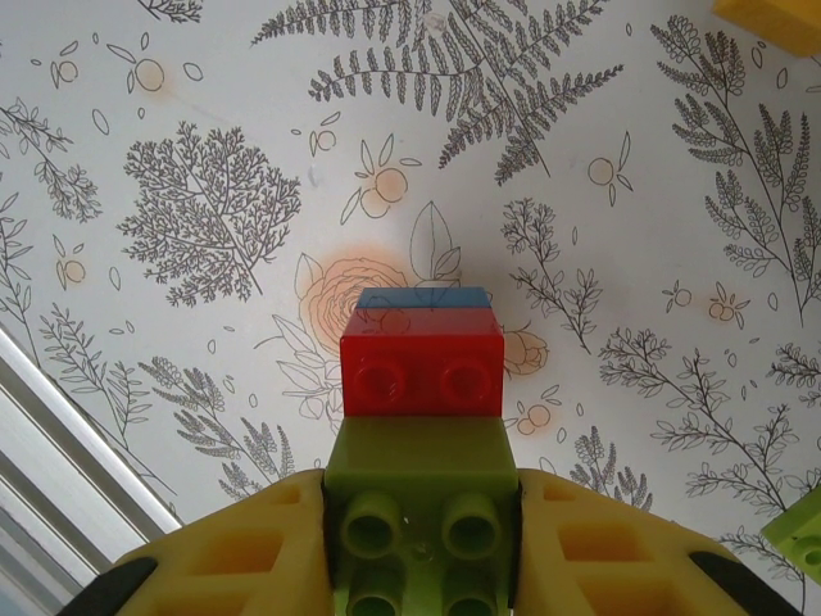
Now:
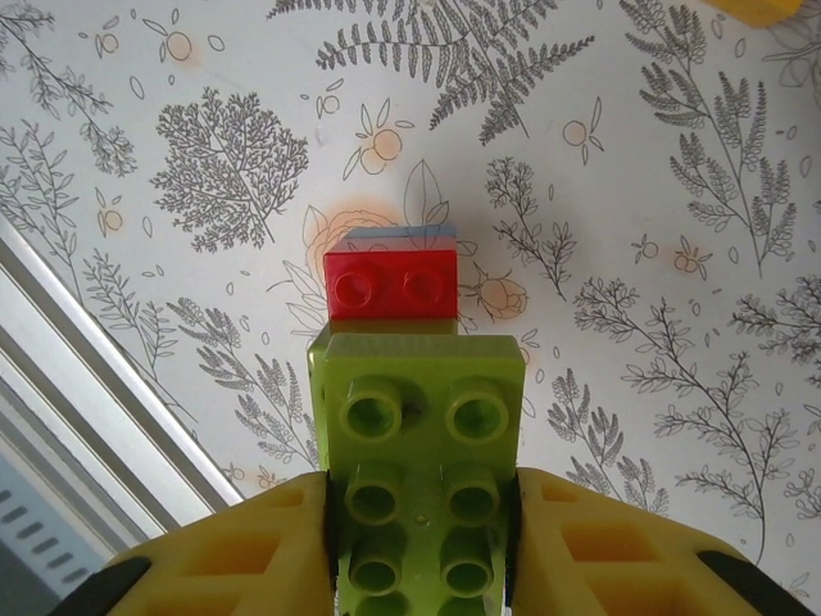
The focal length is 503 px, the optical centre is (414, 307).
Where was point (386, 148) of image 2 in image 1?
[390, 188]
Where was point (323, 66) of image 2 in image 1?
[318, 97]
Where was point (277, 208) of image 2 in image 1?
[265, 256]
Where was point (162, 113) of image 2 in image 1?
[130, 151]
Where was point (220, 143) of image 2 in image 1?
[198, 184]
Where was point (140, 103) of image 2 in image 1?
[105, 139]
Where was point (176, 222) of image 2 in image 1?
[148, 273]
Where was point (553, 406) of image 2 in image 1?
[576, 467]
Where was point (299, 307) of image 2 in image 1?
[291, 365]
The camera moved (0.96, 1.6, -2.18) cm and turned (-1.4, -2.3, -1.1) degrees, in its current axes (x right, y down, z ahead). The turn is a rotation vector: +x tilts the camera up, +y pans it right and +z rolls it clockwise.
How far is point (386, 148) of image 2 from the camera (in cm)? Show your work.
In image 1: (390, 188)
Lens distortion: small
Without the rotation = (390, 188) rotated by (1.4, 2.3, 1.1) degrees = (413, 175)
Parallax in x = 413 − 386 = 27 px
Pixels from centre = 413 − 414 = -1 px
Depth = (focal length × move right − pixels from centre × move ahead) ÷ parallax = (503 × 0.96 − (-1) × (-2.18)) ÷ 27 = (482.88 − 2.18) ÷ 27 = 480.7 ÷ 27 = 17.8 cm
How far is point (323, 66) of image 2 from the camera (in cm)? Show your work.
In image 1: (318, 97)
Lens distortion: small
Without the rotation = (318, 97) rotated by (1.4, 2.3, 1.1) degrees = (342, 82)
Parallax in x = 342 − 323 = 19 px
Pixels from centre = 342 − 414 = -72 px
Depth = (focal length × move right − pixels from centre × move ahead) ÷ parallax = (503 × 0.96 − (-72) × (-2.18)) ÷ 19 = (482.88 − 156.96) ÷ 19 = 325.92 ÷ 19 = 17.2 cm
